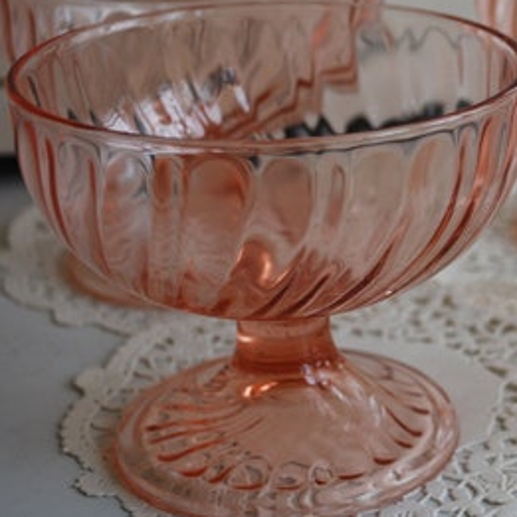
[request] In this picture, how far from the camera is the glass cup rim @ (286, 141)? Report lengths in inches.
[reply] 15.1
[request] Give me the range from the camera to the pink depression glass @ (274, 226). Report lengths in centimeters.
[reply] 39.6
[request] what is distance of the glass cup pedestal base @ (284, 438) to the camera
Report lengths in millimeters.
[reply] 431
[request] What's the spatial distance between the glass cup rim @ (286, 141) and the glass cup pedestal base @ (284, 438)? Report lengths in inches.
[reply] 2.9
